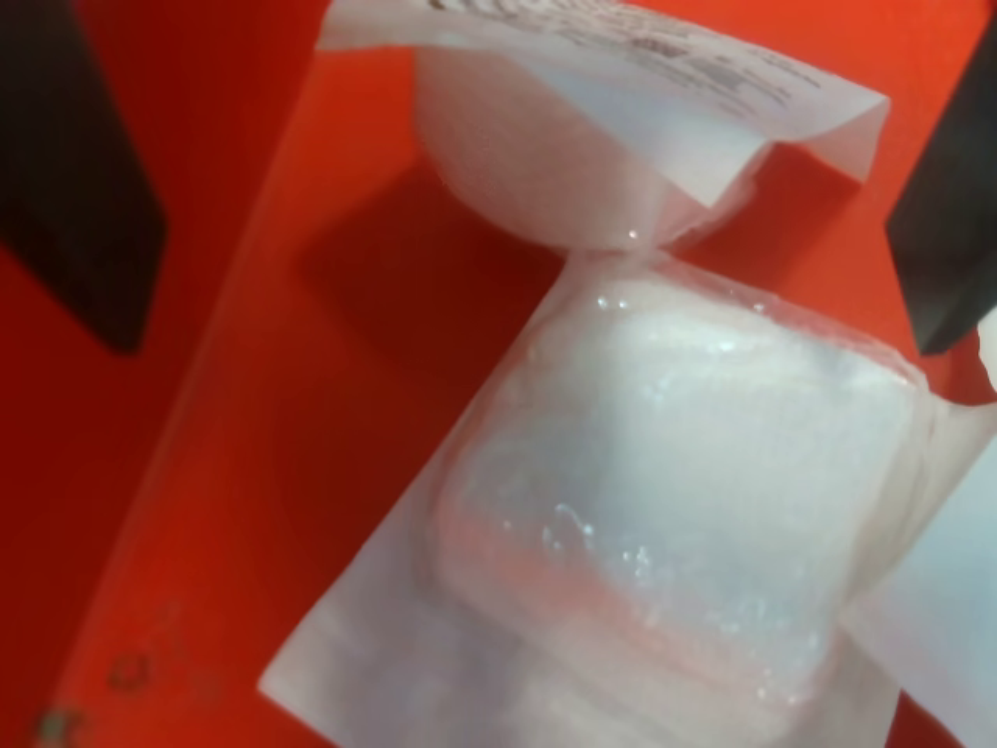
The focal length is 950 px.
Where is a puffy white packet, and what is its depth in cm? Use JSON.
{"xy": [589, 123], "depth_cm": 12.1}
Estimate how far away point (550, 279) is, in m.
0.17
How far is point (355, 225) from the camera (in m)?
0.17
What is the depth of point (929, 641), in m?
0.09
